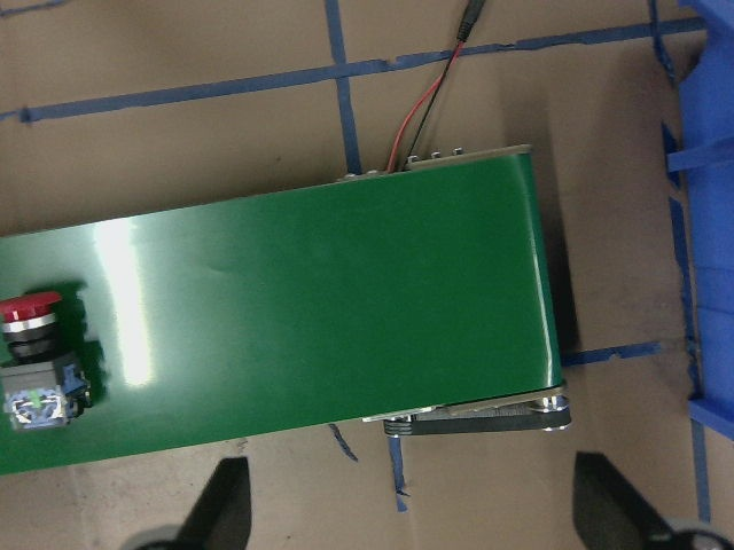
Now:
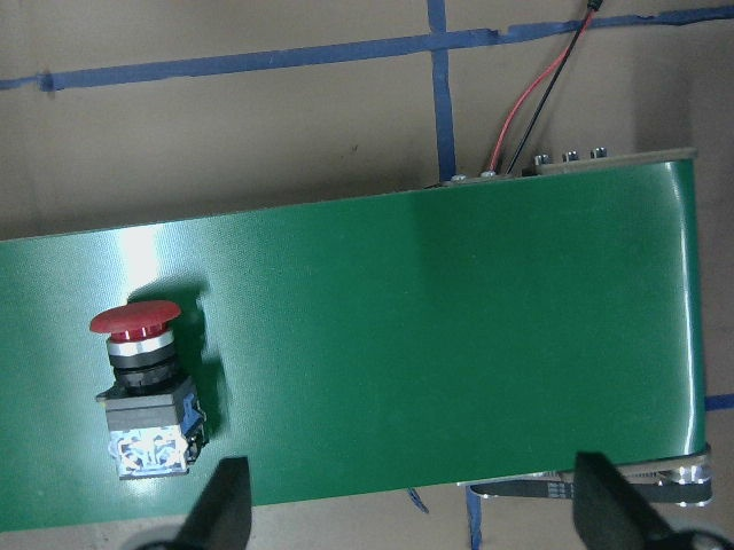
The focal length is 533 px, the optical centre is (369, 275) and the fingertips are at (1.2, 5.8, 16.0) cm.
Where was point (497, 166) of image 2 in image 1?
[394, 168]
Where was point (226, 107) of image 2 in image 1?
[171, 130]
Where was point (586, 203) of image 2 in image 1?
[448, 192]
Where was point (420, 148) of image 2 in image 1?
[331, 157]
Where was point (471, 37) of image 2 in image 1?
[367, 66]
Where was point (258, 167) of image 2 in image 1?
[199, 178]
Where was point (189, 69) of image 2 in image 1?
[141, 100]
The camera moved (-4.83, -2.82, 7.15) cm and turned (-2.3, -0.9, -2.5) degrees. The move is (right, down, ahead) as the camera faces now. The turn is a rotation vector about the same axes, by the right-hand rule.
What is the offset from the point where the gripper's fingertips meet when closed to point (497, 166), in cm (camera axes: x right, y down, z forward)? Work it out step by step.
Same point in image 1: (394, 168)
Lens distortion: small
With the camera's turn undone = (394, 168) rotated by (2.3, 0.9, 2.5) degrees = (408, 147)
Parallax in x = 408 - 497 = -89 px
Pixels from centre = 408 - 369 = 39 px
Depth = (focal length · move right - pixels from centre · move ahead) / parallax = (533 · (-4.83) - 39 · 7.15) / (-89) = (-2574.39 - 278.85) / (-89) = -2853.24 / (-89) = 32.1 cm
Right of the camera = (x - centre x) · depth / focal length = (497 - 369) · 32.1 / 533 = 7.7 cm
Down from the camera = (y - centre y) · depth / focal length = (166 - 275) · 32.1 / 533 = -6.6 cm
Offset = (right, down, depth) - fingertips = (7.7, -6.6, 32.1) - (1.2, 5.8, 16.0) = (6.5, -12.4, 16.1) cm
Between the fingers? no
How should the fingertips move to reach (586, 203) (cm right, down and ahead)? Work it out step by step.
Same point in image 1: (448, 192)
Lens distortion: small
With the camera's turn undone = (448, 192) rotated by (2.3, 0.9, 2.5) degrees = (461, 173)
Parallax in x = 461 - 586 = -125 px
Pixels from centre = 461 - 369 = 92 px
Depth = (focal length · move right - pixels from centre · move ahead) / parallax = (533 · (-4.83) - 92 · 7.15) / (-125) = (-2574.39 - 657.8) / (-125) = -3232.19 / (-125) = 25.9 cm
Right of the camera = (x - centre x) · depth / focal length = (586 - 369) · 25.9 / 533 = 10.5 cm
Down from the camera = (y - centre y) · depth / focal length = (203 - 275) · 25.9 / 533 = -3.5 cm
Offset = (right, down, depth) - fingertips = (10.5, -3.5, 25.9) - (1.2, 5.8, 16.0) = (9.3, -9.3, 9.9) cm
Between the fingers? no
